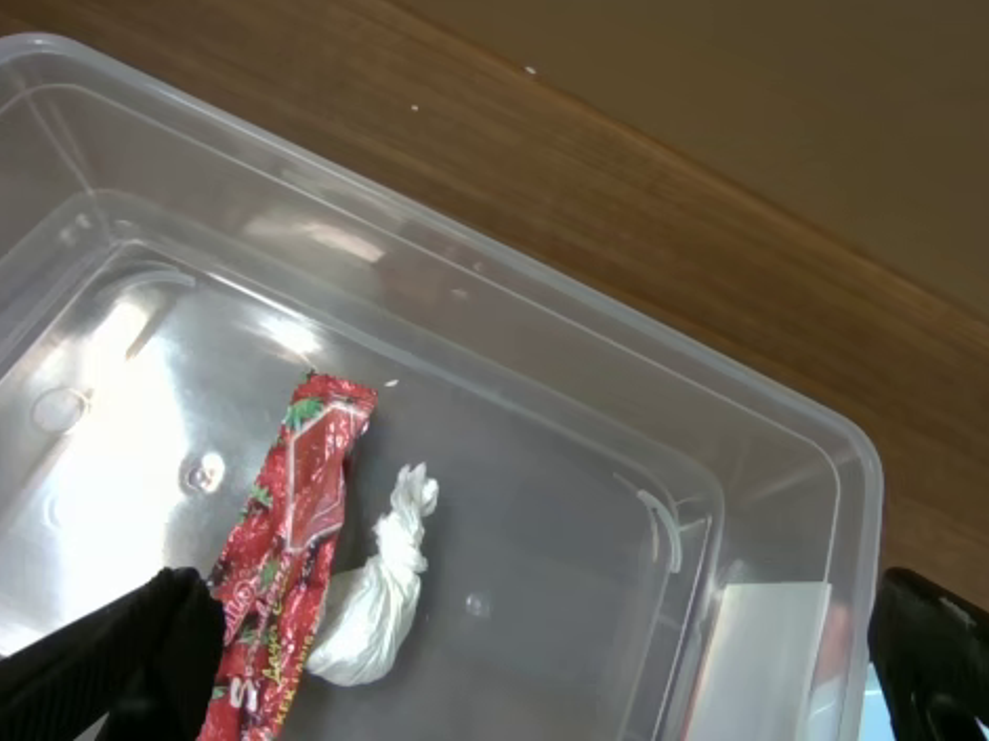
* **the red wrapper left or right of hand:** left
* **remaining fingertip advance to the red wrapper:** 12.3 centimeters
